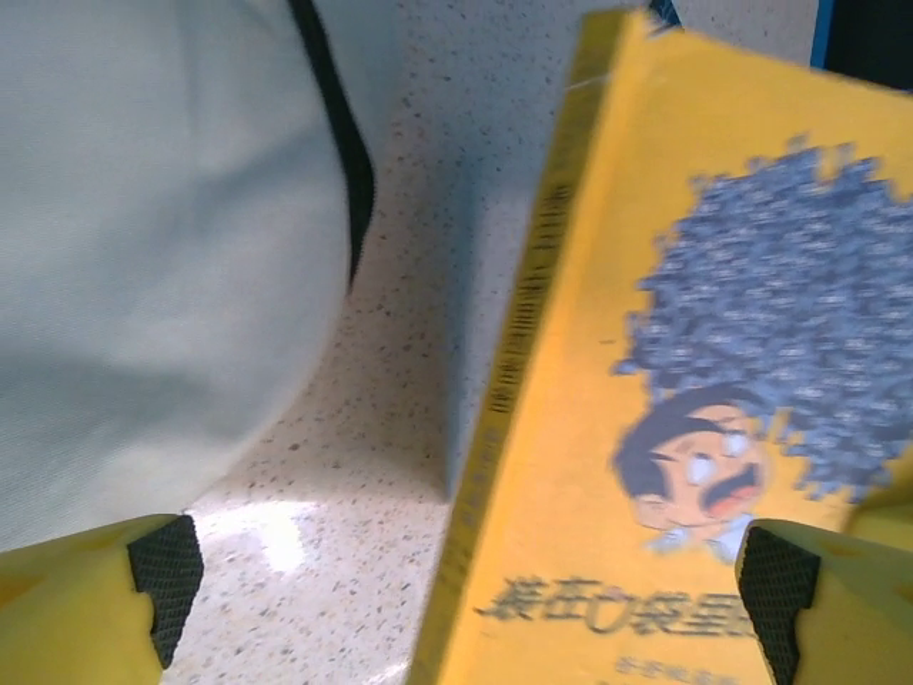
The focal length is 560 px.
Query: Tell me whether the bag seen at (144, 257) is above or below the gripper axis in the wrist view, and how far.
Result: 0.8 inches up
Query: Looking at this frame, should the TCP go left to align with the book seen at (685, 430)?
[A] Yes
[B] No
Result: B
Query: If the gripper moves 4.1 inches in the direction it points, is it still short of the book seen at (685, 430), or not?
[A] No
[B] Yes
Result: A
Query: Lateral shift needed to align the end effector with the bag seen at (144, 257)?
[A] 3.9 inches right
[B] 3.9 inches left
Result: B
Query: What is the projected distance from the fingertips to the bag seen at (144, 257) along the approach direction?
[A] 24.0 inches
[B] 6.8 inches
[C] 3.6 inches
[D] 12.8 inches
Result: C
